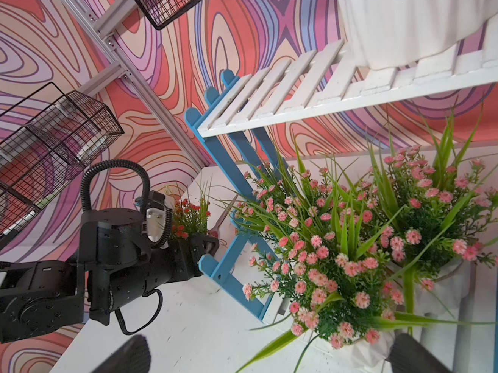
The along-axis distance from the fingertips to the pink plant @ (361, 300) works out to 8.4 centimeters.
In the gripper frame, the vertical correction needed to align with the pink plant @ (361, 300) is 6.4 centimeters down.
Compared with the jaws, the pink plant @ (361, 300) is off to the right.
